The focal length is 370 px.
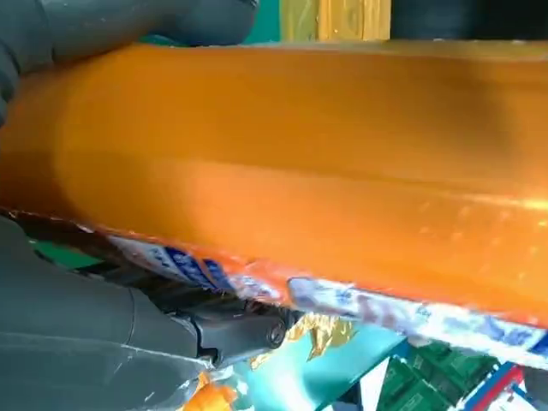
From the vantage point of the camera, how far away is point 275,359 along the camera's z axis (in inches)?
20.70

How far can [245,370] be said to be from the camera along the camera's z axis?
1.601ft

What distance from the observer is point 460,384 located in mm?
2675

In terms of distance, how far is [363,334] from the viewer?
690 mm

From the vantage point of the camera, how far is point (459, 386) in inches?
104.90

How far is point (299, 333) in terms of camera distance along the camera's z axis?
51.0 centimetres

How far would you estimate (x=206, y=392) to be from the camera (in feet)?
1.28

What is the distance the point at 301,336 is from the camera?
52.5 cm
